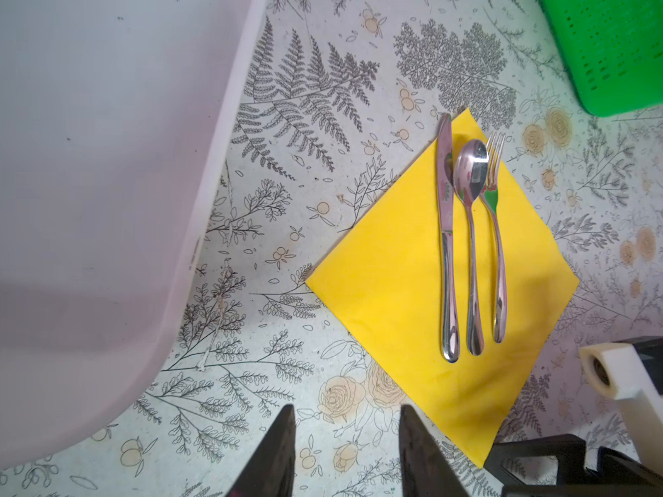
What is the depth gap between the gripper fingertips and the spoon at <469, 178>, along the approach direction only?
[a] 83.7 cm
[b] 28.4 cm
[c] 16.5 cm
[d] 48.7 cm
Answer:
c
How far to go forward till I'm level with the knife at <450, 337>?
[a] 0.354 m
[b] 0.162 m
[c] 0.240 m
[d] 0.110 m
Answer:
d
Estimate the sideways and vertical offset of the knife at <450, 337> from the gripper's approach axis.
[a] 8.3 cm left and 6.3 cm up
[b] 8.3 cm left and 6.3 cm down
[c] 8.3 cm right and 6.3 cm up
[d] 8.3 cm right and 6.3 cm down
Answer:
d
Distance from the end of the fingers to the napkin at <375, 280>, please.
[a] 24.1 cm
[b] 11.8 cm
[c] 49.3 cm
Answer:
b
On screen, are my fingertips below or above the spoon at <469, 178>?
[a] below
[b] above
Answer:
a
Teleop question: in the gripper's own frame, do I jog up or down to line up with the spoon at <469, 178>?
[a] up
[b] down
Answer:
a
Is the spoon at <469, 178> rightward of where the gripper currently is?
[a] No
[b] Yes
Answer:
b
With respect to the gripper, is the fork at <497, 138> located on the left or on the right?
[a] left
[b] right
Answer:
b
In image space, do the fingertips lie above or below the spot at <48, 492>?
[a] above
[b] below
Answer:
a
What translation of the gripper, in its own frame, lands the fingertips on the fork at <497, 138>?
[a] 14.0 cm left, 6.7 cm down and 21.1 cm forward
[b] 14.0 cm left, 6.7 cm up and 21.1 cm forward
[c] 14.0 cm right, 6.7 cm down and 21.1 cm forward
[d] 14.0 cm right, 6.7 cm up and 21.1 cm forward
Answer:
d
